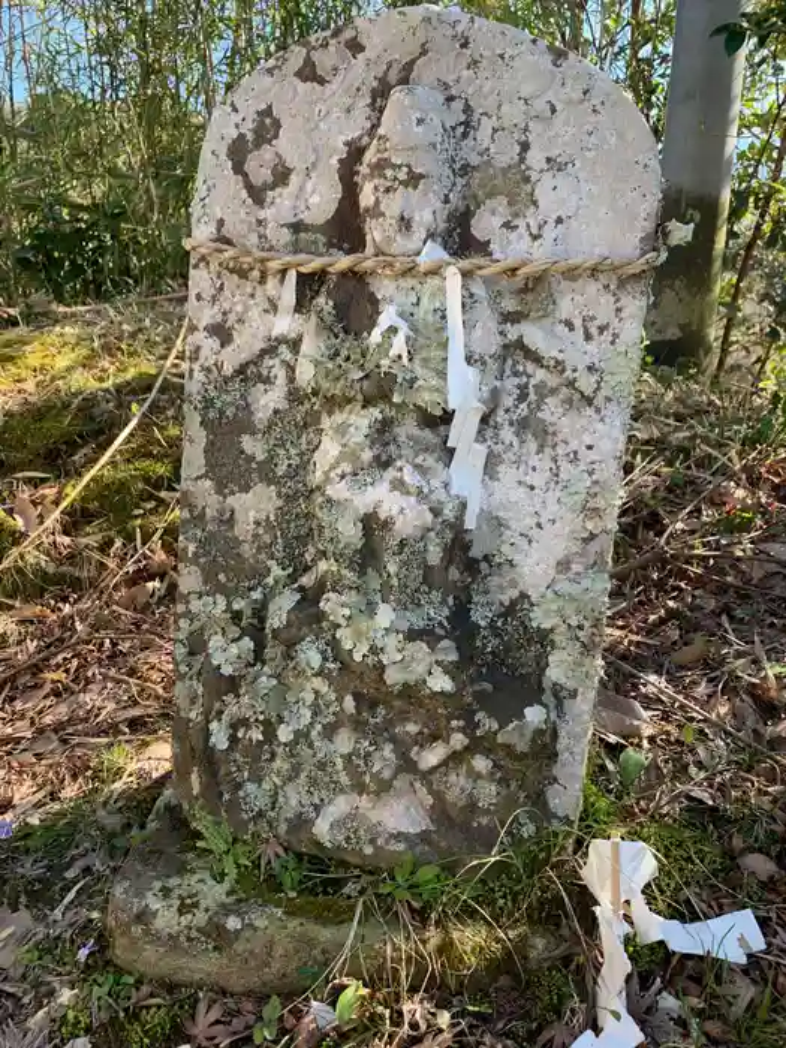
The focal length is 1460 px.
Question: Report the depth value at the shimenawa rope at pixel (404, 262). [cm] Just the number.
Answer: 125.6

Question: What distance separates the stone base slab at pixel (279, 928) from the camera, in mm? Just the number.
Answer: 1287

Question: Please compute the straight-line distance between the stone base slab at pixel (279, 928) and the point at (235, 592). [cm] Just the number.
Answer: 31.1

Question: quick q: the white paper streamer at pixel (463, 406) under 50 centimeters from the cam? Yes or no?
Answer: no

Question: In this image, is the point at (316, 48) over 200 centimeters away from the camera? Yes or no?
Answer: no

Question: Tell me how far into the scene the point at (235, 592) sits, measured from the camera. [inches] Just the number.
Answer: 54.4

